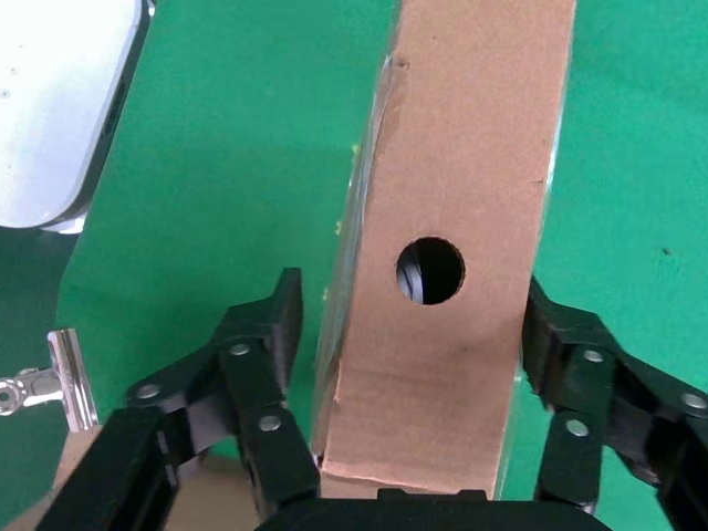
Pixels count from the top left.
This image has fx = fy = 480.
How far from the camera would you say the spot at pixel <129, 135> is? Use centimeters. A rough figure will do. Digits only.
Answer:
38
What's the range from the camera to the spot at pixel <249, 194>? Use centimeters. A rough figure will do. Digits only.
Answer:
38
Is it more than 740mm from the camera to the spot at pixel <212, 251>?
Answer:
nope
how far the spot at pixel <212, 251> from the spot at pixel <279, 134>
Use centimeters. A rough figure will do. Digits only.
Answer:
11
